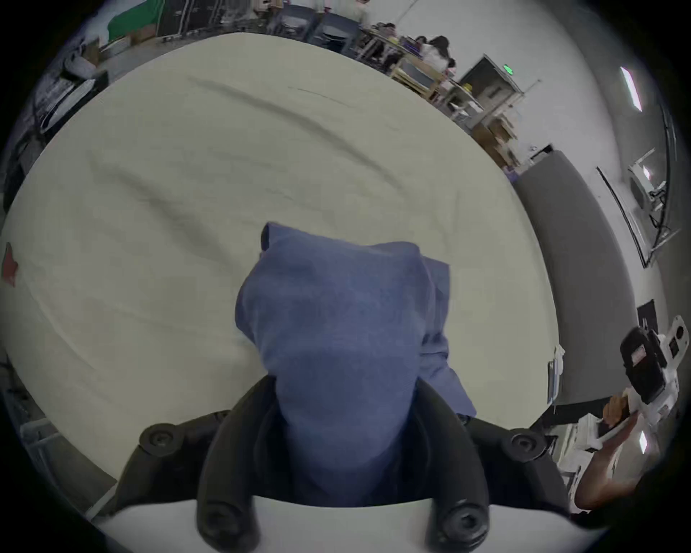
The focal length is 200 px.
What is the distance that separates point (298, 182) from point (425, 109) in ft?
2.953

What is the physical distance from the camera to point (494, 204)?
1.818ft

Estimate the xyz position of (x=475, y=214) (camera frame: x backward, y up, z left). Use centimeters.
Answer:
(-42.3, 15.6, -32.0)

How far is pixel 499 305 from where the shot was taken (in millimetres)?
341

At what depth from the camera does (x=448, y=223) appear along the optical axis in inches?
13.07

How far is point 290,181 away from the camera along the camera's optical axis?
0.212m

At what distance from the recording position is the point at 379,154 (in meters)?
0.312

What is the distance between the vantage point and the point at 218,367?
132 mm

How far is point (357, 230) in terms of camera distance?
0.755 ft

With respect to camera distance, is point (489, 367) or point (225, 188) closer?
point (225, 188)

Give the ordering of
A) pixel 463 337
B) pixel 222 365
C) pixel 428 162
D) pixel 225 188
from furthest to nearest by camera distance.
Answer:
pixel 428 162, pixel 463 337, pixel 225 188, pixel 222 365

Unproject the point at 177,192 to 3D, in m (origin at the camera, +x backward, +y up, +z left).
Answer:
(-0.151, 0.087, 0.172)

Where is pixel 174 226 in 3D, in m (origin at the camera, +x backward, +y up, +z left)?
(-0.144, 0.048, 0.161)

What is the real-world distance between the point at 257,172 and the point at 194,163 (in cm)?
7.9

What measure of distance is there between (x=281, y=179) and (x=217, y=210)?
0.265 ft

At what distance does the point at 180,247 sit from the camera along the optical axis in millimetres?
144

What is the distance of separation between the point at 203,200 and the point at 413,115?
0.709 meters

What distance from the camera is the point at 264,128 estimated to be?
0.732ft

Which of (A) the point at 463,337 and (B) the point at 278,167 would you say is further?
(A) the point at 463,337

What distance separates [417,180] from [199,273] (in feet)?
1.200

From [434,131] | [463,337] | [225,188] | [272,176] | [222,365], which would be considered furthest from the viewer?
[434,131]

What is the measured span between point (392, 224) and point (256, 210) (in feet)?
0.557

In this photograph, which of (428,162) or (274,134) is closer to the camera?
(274,134)
